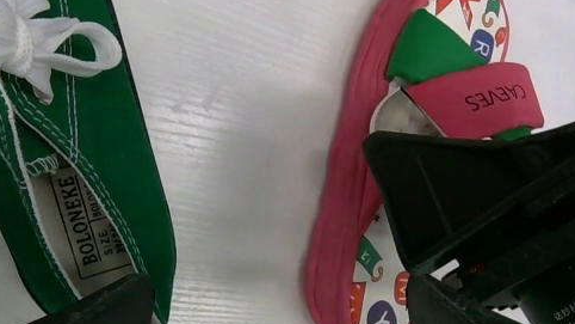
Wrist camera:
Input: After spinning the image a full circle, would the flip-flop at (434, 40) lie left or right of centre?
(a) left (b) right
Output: b
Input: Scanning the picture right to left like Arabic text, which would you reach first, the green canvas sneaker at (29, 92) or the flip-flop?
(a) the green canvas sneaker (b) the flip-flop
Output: b
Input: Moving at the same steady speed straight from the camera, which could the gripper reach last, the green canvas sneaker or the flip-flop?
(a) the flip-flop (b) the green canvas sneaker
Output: a
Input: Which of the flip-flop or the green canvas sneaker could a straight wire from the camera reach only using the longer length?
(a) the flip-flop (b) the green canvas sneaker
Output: a
